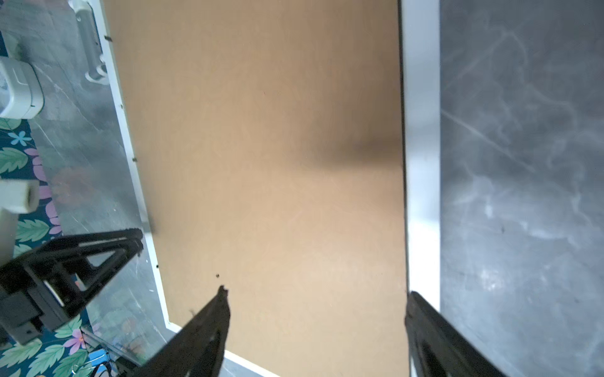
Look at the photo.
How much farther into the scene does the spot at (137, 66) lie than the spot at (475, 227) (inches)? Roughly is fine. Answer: 4 in
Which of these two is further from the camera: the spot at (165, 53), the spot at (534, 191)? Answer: the spot at (165, 53)
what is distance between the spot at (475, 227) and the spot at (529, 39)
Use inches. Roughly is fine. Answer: 4 in
